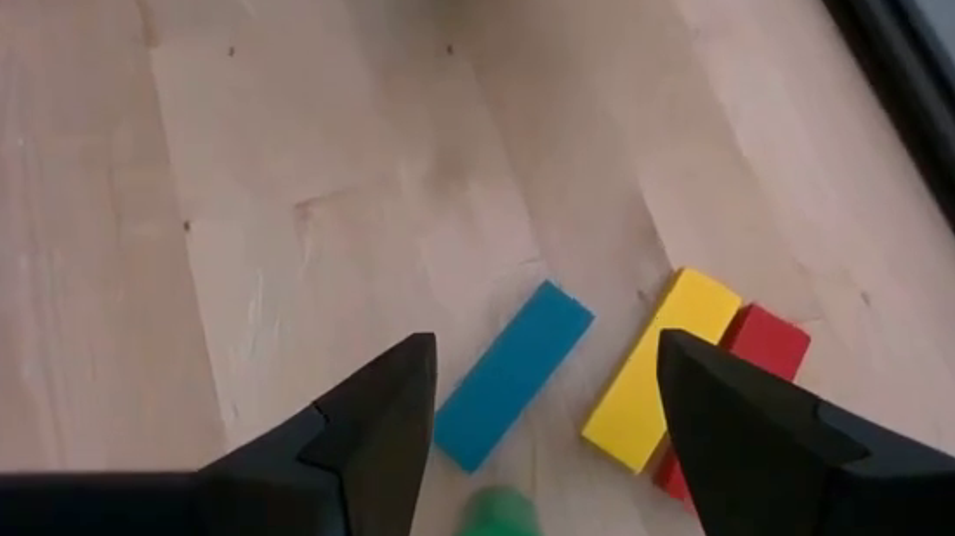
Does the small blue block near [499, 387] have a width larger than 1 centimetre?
Yep
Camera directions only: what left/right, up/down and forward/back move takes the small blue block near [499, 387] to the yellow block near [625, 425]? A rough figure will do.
Right: 4 centimetres, down: 1 centimetre, back: 1 centimetre
